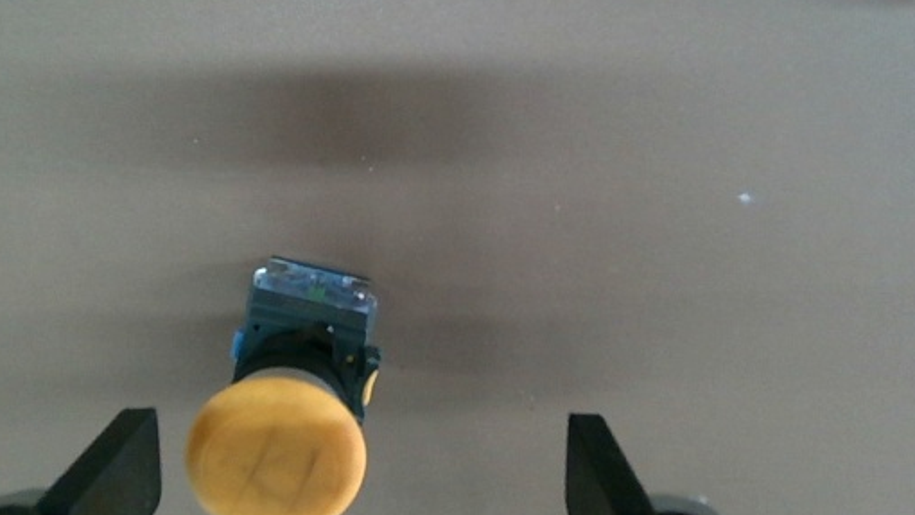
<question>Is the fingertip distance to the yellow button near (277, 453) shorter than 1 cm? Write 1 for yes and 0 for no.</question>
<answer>0</answer>
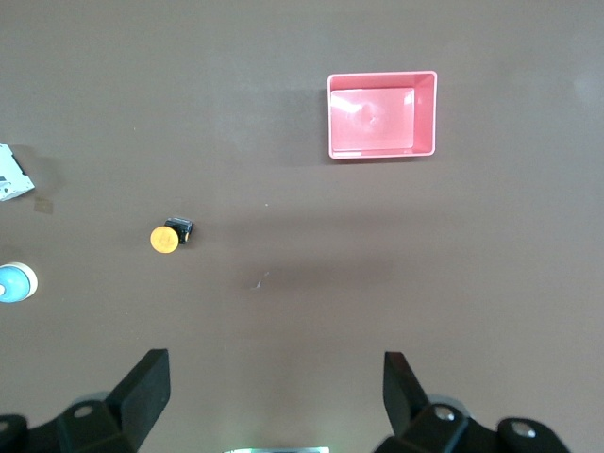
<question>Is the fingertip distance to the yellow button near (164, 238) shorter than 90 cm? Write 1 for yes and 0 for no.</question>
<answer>1</answer>
